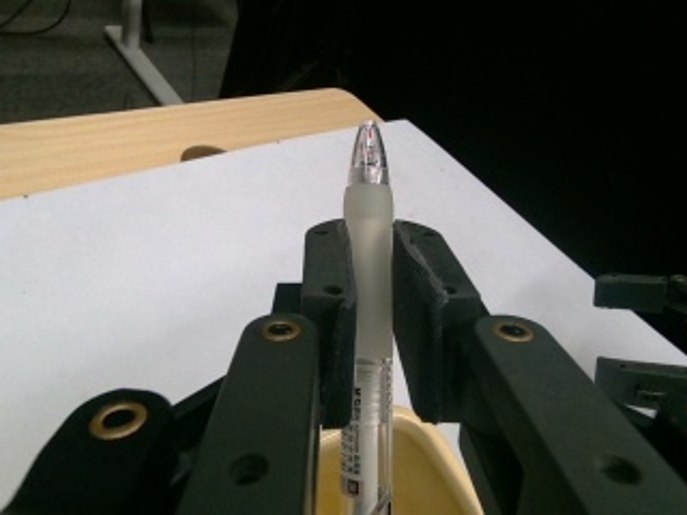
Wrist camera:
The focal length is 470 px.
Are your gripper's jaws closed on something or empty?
They are closed on something.

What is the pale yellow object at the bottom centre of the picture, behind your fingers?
It looks like a yellowish container with a curved rim.

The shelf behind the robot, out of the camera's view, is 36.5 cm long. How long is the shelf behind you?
The shelf behind me is 36.5 cm long.

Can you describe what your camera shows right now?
A dark gripper is holding a clear pen with a frosted grip above a yellowish container, with a white sheet on a wooden table behind it and a second dark mechanical part at the right edge.

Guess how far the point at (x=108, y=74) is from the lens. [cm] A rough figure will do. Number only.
149

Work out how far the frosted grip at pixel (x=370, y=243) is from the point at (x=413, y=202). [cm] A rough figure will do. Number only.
33

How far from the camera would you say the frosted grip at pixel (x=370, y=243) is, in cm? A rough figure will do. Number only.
11

